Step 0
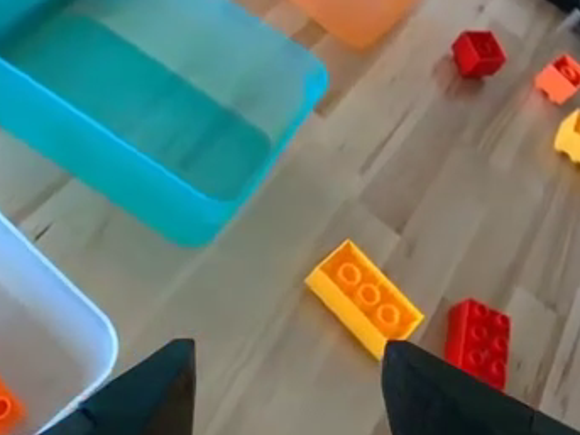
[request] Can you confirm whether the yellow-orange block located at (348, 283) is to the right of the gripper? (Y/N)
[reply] Y.
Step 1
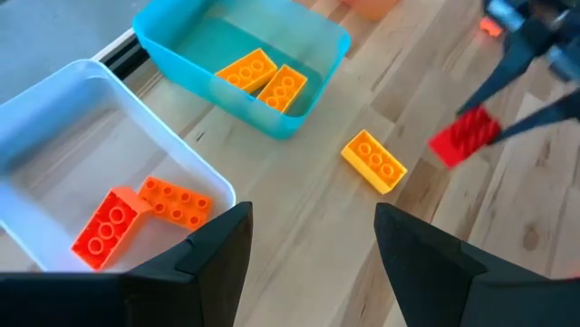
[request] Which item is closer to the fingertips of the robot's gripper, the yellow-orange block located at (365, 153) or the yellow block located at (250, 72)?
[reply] The yellow-orange block.
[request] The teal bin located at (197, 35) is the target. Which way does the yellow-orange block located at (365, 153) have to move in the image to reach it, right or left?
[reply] Left.
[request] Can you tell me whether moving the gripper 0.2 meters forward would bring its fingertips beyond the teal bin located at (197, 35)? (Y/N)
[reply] N.
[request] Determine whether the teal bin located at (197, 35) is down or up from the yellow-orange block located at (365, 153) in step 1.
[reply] Up.
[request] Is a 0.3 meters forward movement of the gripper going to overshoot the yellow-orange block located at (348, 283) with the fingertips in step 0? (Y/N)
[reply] Y.
